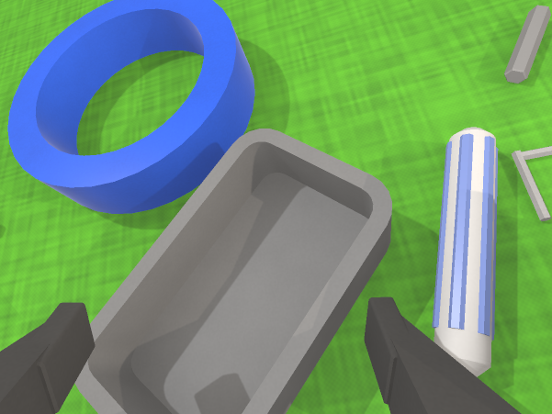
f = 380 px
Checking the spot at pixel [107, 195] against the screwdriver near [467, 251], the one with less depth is the screwdriver near [467, 251].
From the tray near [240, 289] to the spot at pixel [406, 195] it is 6.4 centimetres.
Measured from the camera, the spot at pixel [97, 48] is 18.1 centimetres away.
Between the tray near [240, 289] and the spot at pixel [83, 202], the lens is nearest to the tray near [240, 289].
